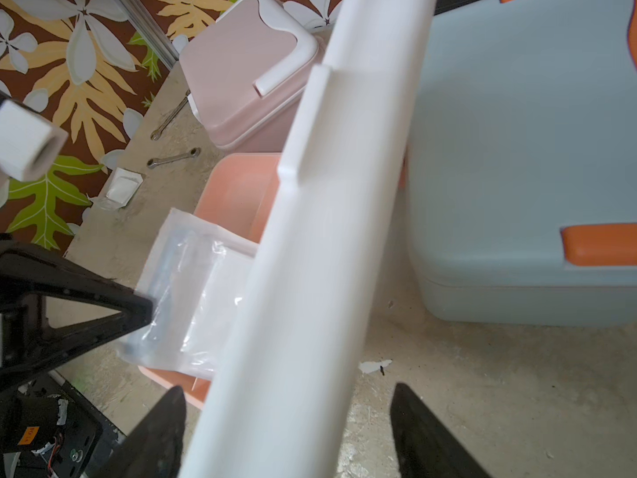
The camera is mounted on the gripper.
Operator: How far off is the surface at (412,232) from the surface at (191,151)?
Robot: 508 mm
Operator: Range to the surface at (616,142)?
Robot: 174 mm
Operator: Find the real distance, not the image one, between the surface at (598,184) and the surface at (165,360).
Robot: 269 mm
